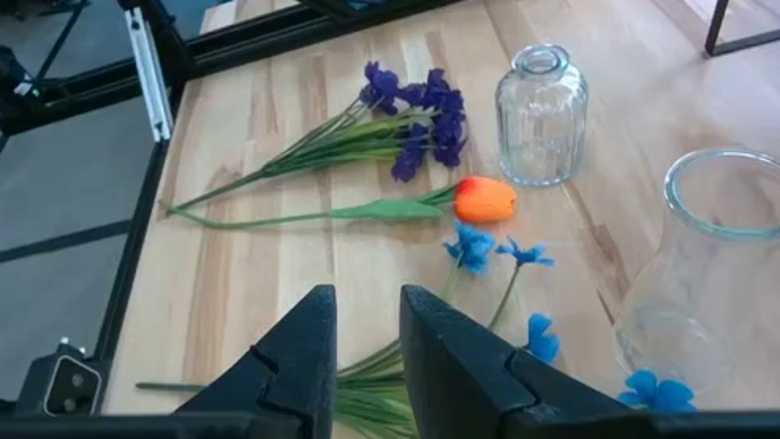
Suppose someone at the camera is told the orange bud is rightward of the bloom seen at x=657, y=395. Were they told the truth?
No.
A vertical line sweeps across the photo from right to left. Which does it reach last, the bloom or the orange bud?
The orange bud.
Could the robot's hand less easily wrap fully around the vase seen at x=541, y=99 than around the orange bud?
Yes.
Moving sideways at a steady speed, the vase would exit the picture quickest by heading which way, right or left?
Right.
If you spun the picture half a turn, which of the bloom or the orange bud would sit higher in the frame?
The bloom.
